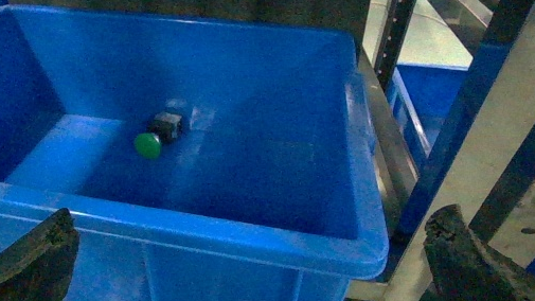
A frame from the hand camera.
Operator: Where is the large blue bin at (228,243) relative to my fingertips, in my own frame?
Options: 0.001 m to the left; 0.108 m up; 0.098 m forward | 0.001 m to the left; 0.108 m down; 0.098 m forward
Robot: 0.001 m to the left; 0.108 m down; 0.098 m forward
